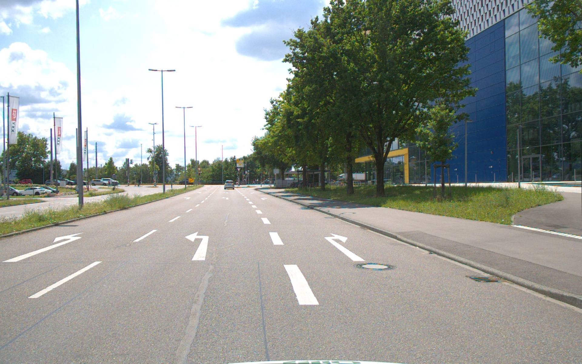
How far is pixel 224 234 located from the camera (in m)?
14.3

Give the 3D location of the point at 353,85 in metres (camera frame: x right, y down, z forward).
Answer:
(3.66, -5.67, 31.11)

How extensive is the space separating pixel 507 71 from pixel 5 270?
48.0 m

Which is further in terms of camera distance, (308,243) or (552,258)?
(308,243)

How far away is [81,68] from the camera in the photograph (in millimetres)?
22387

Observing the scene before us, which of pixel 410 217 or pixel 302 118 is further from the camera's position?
pixel 302 118

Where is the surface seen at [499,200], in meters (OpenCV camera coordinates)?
(8.31, 0.82, 19.95)

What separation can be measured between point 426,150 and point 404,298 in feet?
66.6

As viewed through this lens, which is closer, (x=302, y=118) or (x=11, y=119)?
(x=302, y=118)

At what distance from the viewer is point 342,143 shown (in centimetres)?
4131

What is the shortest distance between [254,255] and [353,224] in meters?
9.30

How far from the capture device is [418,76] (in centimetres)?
3589

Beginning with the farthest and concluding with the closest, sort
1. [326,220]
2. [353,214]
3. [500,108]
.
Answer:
1. [500,108]
2. [353,214]
3. [326,220]

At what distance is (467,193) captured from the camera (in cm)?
2677

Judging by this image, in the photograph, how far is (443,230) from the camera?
14202mm

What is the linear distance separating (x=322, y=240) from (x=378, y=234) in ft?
8.58

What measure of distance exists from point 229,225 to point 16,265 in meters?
8.56

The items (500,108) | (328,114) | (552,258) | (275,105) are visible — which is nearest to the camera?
(552,258)

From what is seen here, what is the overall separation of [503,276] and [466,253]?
2.09 m

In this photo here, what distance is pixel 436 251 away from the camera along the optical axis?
11.0 m

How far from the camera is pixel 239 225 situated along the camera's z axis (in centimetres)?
1707

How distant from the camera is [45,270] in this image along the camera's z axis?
27.5 ft

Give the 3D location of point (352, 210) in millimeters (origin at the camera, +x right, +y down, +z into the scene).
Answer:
(2801, 1503, 24277)
